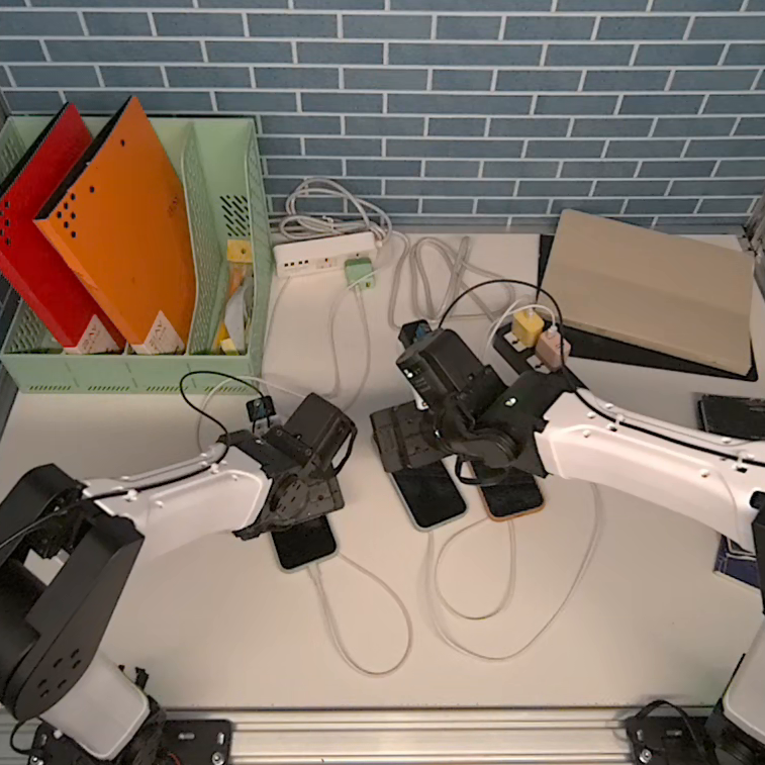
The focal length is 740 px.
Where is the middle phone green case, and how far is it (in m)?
(427, 502), 0.904 m
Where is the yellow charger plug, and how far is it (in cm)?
(528, 325), 102.4 cm
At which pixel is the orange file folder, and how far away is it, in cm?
(119, 221), 84.7 cm
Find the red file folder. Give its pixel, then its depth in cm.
(7, 231), 84.4 cm
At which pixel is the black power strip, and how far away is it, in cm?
(524, 357), 104.4 cm
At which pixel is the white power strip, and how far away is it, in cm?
(326, 260), 115.7 cm
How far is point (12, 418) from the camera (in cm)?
100.9
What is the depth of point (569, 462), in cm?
59.7
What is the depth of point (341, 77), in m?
1.050
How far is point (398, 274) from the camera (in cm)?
118.4
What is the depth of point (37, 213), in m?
0.817
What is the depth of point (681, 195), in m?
1.229
